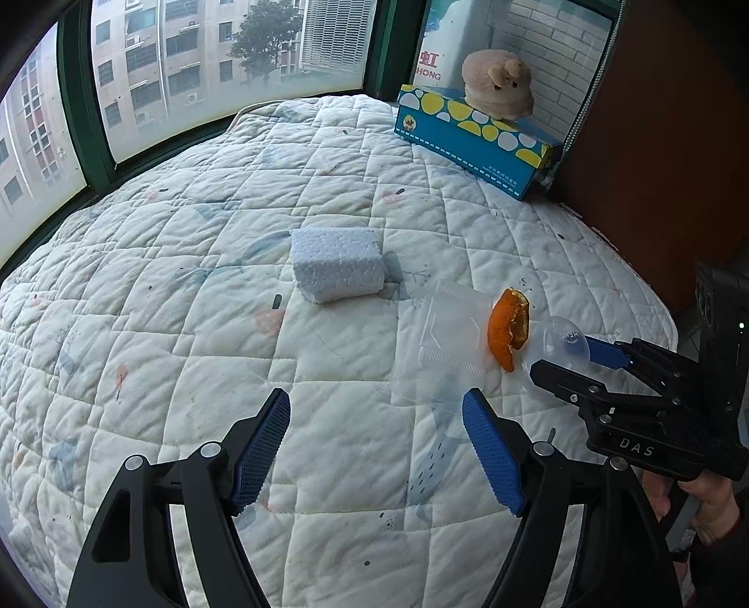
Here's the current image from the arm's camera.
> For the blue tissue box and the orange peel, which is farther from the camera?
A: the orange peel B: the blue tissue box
B
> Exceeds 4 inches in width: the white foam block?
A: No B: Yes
A
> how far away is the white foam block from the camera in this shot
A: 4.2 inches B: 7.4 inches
B
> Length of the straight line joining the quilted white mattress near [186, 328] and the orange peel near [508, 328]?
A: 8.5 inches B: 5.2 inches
A
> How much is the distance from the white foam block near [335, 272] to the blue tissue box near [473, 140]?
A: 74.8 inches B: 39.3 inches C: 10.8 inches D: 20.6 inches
C
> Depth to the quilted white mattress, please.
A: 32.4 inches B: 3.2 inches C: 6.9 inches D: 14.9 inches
C
